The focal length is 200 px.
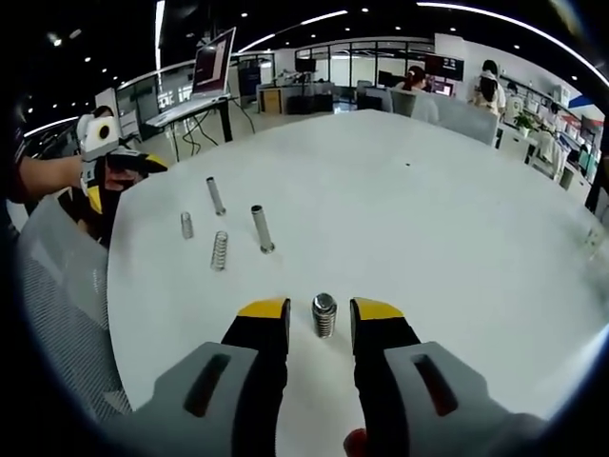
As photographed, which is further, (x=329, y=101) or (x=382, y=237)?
(x=329, y=101)

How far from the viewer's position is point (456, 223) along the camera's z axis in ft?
0.883

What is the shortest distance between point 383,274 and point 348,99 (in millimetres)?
5398

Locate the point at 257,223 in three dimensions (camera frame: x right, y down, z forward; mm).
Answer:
(-59, 4, 211)

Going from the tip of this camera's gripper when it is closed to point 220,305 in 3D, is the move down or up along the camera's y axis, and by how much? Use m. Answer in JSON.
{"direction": "down", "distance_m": 0.024}

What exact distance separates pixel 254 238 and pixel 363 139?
52.9 centimetres

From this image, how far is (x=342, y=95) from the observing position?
4.587 meters

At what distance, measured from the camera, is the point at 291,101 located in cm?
421.3

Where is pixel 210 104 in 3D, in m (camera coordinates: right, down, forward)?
(-0.333, -0.375, 0.521)

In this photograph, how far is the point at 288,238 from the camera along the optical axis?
0.254 meters

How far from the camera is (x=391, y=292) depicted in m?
0.183

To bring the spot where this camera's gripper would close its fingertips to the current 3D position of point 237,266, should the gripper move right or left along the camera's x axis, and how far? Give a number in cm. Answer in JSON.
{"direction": "left", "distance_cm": 9.0}

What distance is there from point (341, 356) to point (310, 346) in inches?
1.06

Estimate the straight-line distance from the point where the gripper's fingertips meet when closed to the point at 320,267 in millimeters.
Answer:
91

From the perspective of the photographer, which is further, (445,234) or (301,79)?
(301,79)

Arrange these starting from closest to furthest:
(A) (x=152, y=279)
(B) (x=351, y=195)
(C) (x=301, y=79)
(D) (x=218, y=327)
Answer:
(D) (x=218, y=327) → (A) (x=152, y=279) → (B) (x=351, y=195) → (C) (x=301, y=79)

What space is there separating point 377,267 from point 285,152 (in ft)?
1.365

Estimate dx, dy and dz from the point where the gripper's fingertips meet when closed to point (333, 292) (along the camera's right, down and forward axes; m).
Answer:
(0.016, 0.010, 0.062)

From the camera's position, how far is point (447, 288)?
0.583ft

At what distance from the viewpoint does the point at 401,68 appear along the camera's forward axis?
12.305 ft

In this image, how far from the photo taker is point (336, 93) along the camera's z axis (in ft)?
15.067

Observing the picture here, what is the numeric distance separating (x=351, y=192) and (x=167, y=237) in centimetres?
31.6

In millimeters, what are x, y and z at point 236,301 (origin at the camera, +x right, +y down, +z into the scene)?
(-76, 82, 179)

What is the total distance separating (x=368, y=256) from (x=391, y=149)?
1.480 ft

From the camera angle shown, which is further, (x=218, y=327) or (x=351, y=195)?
(x=351, y=195)

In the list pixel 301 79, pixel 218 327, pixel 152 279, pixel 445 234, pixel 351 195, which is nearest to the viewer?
pixel 218 327

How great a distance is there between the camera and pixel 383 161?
482mm
